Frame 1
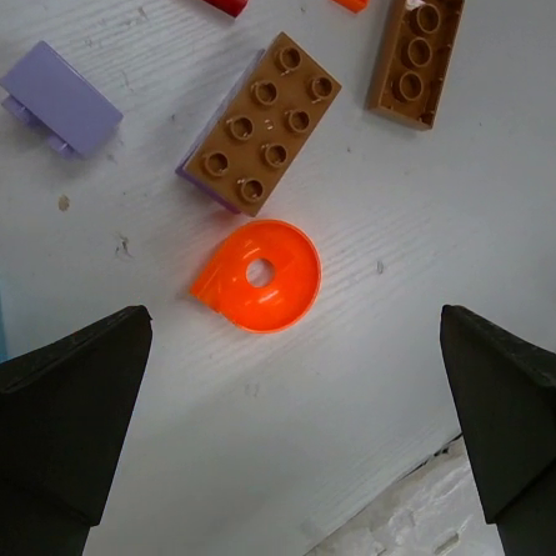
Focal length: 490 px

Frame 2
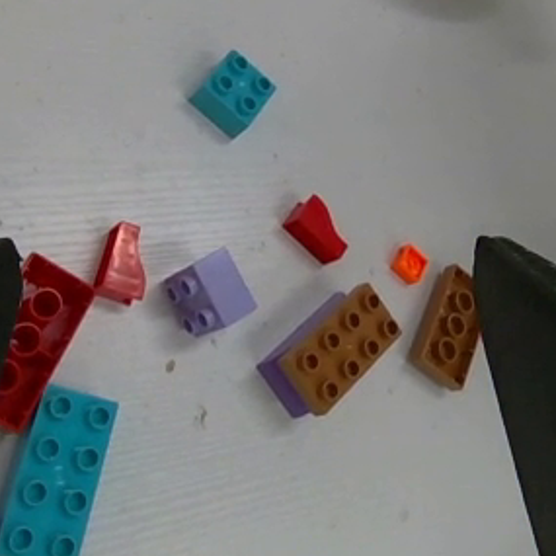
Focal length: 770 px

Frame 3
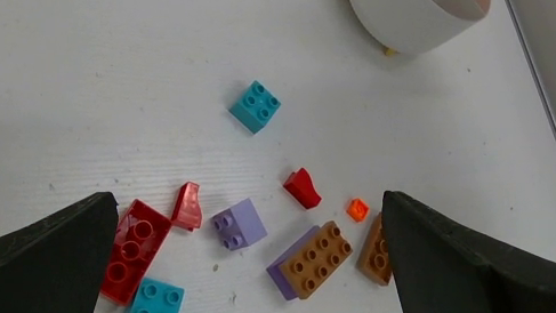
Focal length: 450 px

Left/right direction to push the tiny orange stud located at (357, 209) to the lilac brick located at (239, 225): left.
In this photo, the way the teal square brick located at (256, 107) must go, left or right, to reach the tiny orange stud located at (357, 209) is right.
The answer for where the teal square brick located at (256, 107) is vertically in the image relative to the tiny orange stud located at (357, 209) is up.
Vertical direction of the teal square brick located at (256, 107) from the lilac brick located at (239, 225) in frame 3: up
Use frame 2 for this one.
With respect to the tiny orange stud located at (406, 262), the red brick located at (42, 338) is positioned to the left in the frame.
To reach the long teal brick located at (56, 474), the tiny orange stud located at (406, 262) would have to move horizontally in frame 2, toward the left.
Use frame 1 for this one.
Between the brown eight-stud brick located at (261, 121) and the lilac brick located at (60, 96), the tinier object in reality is the lilac brick.
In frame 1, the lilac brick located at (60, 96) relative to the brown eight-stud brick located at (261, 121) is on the left.
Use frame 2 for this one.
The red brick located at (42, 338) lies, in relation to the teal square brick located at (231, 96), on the left side of it in the image.
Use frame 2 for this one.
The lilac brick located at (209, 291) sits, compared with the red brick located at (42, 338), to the right in the photo.
